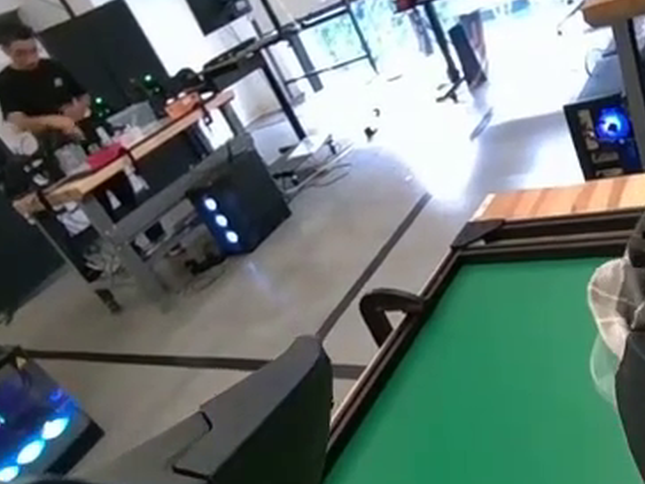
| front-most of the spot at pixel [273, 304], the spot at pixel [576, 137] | The spot at pixel [576, 137] |
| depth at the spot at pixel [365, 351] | 7.1ft |
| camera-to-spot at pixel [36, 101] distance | 11.5ft |
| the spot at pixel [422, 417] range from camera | 1.8ft |
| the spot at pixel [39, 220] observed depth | 12.3ft |
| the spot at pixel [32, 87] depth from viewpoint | 11.4ft |
